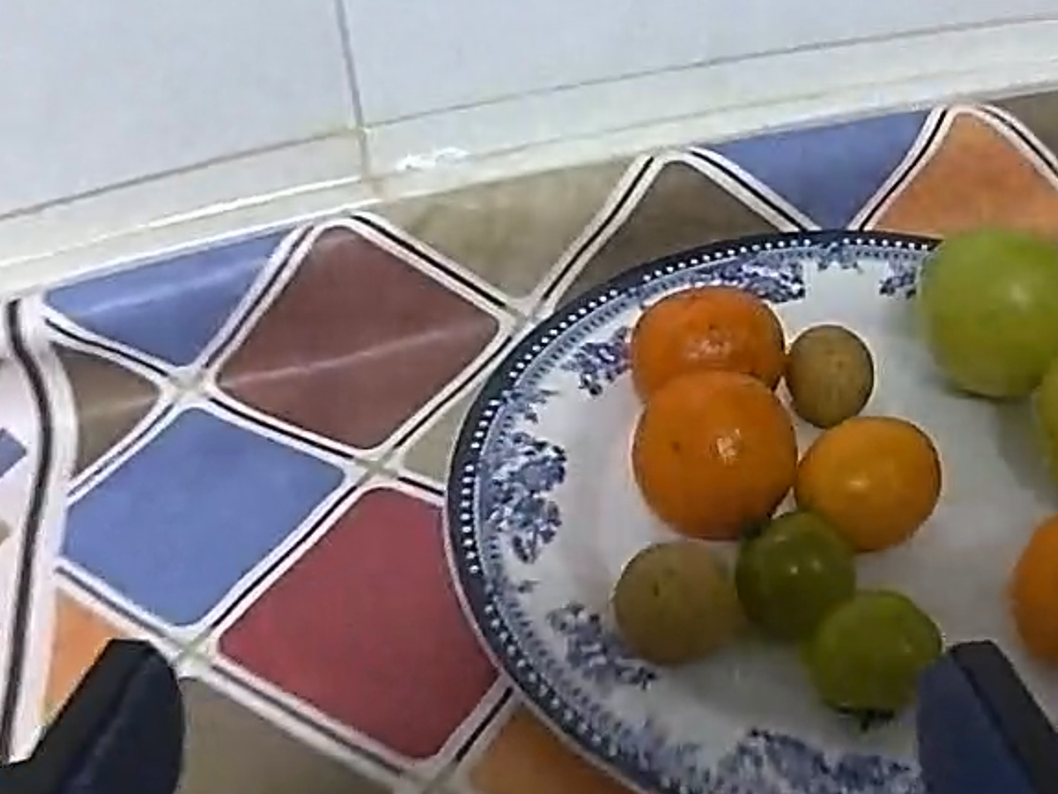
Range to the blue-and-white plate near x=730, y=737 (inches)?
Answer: 8.9
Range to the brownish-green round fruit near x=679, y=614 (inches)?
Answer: 9.5
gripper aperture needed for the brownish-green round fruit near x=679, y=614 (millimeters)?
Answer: 28
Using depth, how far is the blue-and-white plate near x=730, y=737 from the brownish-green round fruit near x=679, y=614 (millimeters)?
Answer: 30
